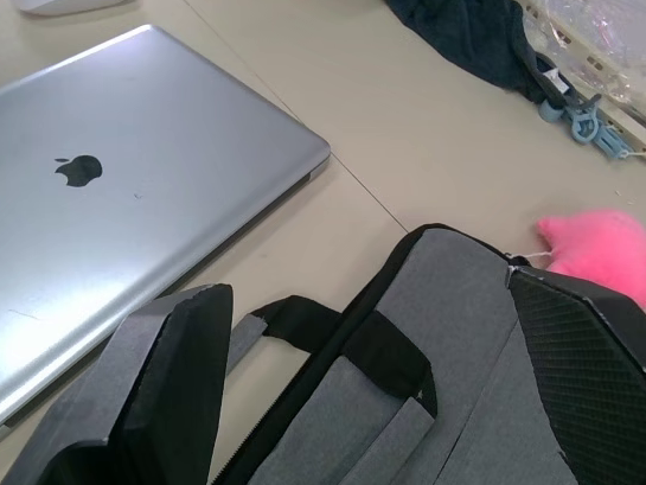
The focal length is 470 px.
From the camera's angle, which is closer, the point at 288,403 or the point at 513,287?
the point at 513,287

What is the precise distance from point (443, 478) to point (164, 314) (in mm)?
217

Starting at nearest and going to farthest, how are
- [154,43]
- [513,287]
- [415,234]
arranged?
[513,287], [415,234], [154,43]

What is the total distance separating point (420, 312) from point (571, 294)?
0.705 feet

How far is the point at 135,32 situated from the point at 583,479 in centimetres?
47.3

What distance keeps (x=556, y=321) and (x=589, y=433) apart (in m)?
0.019

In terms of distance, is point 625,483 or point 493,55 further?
point 493,55

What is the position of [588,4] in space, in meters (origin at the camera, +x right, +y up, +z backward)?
(0.297, 0.267, -0.521)

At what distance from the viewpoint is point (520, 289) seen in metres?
0.100

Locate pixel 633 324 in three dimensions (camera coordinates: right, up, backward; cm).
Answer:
(4.6, -1.2, -6.9)

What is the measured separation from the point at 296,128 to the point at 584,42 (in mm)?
341

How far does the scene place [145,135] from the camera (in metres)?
0.365

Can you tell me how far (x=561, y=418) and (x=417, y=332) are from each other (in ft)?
0.664

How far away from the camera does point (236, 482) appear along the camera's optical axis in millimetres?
216

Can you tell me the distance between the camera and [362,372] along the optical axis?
26.4cm

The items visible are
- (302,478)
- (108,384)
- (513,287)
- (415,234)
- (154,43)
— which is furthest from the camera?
(154,43)

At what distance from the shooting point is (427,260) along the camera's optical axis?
311mm

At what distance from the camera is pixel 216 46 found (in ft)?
1.474

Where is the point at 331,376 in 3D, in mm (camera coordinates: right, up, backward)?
(4, -73, -254)

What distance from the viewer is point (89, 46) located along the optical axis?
0.419m

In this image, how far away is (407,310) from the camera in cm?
28.9

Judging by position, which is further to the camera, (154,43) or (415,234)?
(154,43)

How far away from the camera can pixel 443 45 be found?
52.0 centimetres
